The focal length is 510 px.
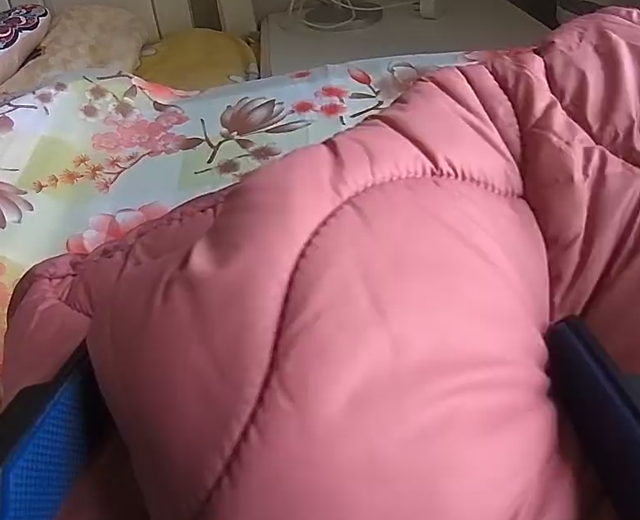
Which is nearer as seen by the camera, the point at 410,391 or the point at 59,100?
the point at 410,391

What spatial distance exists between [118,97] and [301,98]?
151mm

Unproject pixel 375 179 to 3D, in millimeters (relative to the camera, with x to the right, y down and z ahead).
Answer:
(11, -16, 98)

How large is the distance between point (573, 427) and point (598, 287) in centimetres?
3.7

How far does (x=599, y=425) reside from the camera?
80mm

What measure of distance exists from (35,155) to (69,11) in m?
0.779

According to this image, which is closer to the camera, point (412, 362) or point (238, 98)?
point (412, 362)

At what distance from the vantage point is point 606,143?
12.3 centimetres

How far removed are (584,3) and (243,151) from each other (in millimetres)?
852

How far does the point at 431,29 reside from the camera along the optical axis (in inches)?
34.08

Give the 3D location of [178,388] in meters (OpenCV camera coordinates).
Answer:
(-0.021, 0.020, 0.073)

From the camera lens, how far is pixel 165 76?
32.57 inches

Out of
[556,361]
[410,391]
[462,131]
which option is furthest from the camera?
[462,131]

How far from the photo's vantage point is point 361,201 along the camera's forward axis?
0.092 m

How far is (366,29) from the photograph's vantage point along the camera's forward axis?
89.1cm

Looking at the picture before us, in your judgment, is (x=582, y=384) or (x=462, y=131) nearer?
(x=582, y=384)

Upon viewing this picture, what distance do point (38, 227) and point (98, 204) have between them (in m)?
0.043

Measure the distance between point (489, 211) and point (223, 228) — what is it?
5.6 centimetres

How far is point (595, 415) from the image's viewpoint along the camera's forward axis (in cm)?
8.2

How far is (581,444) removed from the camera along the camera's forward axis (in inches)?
3.33

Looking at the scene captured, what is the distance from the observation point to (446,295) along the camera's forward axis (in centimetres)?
8.3

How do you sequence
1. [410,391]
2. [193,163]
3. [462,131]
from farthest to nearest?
[193,163] → [462,131] → [410,391]

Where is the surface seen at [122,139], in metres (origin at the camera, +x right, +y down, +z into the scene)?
(-0.148, -0.086, 0.346)
